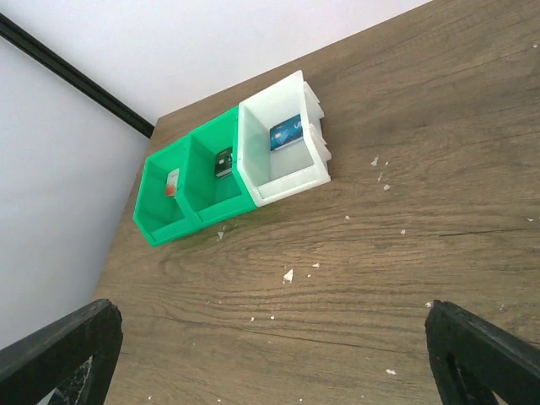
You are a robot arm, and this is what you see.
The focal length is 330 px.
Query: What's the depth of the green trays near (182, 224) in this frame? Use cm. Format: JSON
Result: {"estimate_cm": 55.9}
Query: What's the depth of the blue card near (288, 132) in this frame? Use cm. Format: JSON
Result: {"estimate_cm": 56.3}
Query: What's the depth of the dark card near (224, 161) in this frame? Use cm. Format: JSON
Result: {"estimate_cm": 62.9}
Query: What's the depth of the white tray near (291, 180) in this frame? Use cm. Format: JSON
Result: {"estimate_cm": 46.5}
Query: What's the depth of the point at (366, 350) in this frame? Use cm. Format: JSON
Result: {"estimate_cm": 35.3}
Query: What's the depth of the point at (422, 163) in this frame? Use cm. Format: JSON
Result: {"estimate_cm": 41.1}
